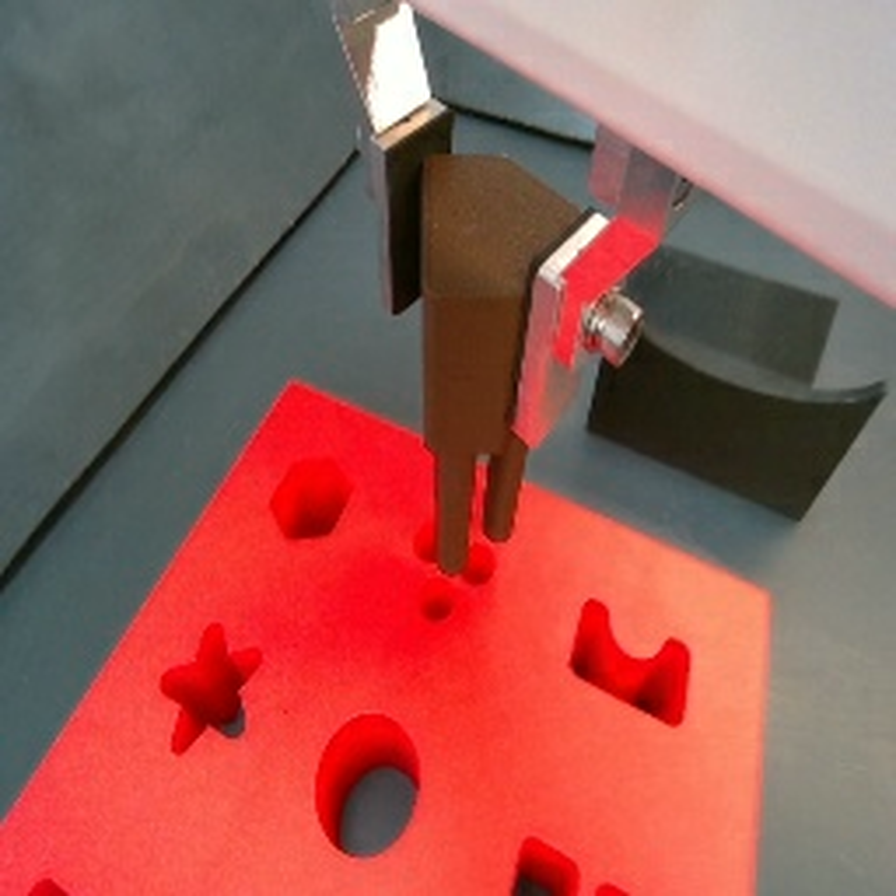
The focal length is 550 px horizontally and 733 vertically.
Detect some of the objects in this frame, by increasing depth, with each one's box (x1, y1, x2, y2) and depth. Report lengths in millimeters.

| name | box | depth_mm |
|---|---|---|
| red shape sorting board | [0, 385, 766, 896] | 194 |
| black curved block | [588, 248, 886, 518] | 266 |

